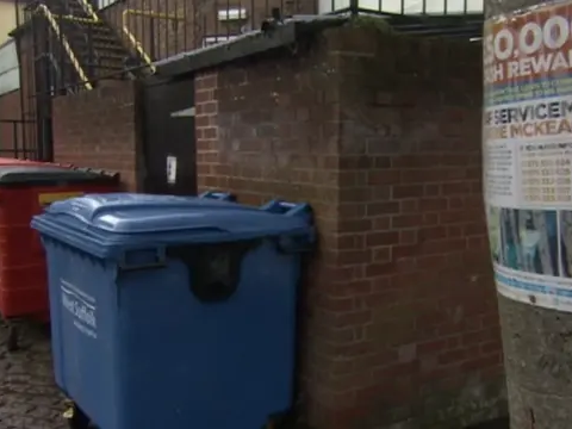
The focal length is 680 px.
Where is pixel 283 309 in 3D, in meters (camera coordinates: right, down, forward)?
(-0.01, 0.47, 3.35)

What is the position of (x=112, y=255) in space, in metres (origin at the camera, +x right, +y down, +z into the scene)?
(-0.71, 0.17, 2.77)

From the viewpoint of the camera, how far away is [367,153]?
333 centimetres

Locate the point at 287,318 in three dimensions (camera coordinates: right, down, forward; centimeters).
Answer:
(1, 52, 338)

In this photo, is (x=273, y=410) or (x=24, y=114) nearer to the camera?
(x=273, y=410)

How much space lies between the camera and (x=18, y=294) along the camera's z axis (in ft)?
16.5

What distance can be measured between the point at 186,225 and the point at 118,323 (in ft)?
1.64

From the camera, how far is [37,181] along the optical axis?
16.6 ft

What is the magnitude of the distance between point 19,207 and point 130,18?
5488mm

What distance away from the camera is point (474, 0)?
4790 millimetres

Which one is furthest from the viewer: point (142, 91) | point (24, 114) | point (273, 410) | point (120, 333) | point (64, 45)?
point (24, 114)

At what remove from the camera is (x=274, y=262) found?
328cm

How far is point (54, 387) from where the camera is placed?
14.5 ft

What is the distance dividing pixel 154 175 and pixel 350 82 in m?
2.68

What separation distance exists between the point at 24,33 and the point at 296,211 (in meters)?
12.3

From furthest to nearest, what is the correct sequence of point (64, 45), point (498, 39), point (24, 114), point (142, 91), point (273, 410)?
point (24, 114), point (64, 45), point (142, 91), point (273, 410), point (498, 39)

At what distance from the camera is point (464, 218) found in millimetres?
3804

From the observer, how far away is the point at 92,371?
3.20m

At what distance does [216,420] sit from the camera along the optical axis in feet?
10.3

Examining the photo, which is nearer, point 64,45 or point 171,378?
point 171,378

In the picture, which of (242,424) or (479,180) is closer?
(242,424)

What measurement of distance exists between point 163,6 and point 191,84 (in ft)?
16.3

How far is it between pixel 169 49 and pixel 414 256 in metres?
6.25
